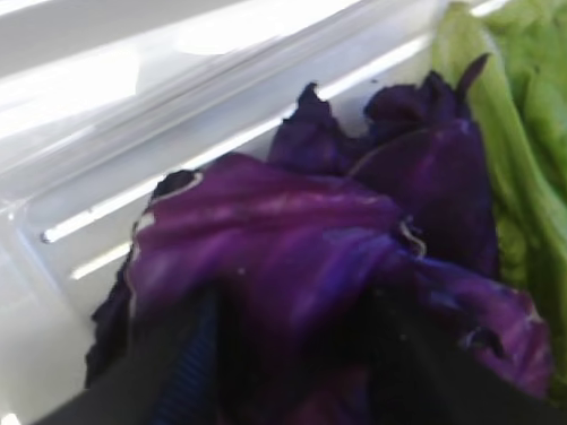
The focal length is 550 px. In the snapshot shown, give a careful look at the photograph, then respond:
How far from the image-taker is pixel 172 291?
107 mm

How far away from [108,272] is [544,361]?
0.351 ft

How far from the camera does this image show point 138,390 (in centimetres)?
7.8

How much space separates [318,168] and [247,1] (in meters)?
0.048

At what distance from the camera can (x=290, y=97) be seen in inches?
5.47

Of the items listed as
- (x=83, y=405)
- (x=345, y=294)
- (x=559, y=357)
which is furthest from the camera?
(x=559, y=357)

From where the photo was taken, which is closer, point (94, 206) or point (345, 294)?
point (345, 294)

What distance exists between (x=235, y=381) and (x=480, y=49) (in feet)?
0.302

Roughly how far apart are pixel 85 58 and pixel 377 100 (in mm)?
70

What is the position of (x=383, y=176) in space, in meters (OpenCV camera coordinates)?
(0.021, -0.007, 0.115)

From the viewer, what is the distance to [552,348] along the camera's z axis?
0.434ft

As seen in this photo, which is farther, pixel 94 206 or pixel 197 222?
pixel 94 206

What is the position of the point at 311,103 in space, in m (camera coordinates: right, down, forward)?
(0.006, -0.023, 0.116)

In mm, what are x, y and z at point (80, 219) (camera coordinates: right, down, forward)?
(-51, 2, 141)

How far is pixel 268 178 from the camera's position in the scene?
4.36 inches

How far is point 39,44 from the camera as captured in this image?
0.129 meters

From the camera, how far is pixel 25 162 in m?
0.136

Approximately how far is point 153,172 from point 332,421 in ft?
0.241

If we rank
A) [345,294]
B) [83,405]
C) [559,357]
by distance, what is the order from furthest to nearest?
[559,357] → [345,294] → [83,405]

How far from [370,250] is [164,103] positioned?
0.065 m

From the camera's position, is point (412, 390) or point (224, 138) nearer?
point (412, 390)

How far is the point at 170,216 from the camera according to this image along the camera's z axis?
0.108 m

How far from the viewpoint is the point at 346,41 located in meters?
0.138
